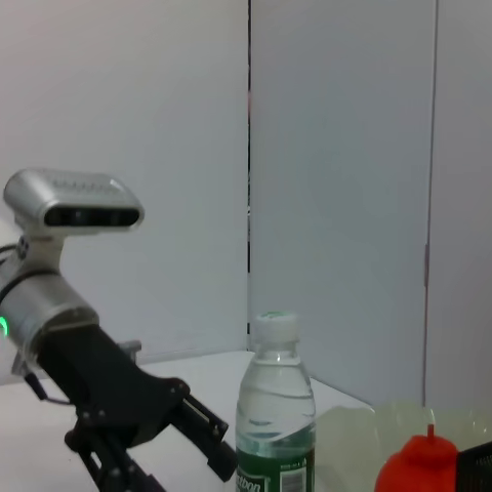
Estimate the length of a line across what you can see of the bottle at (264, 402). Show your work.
Real size ≈ 5.7 cm
Edges: (238, 402), (314, 402)
Size in the image = 314 - 238 = 76 px
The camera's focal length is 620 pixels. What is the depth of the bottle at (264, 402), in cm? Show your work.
Distance from the camera = focal length × real size / size in the image = 620 × 5.7 / 76 = 46.5 cm
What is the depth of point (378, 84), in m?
0.755
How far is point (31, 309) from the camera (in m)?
0.446
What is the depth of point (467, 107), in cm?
63.9
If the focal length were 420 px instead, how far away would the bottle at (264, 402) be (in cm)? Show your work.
Distance from the camera = focal length × real size / size in the image = 420 × 5.7 / 76 = 31.5 cm
